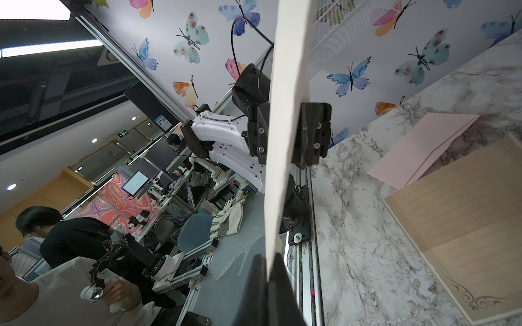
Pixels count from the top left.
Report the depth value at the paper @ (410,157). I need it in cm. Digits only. 43.6
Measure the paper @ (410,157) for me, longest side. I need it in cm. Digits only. 21.9
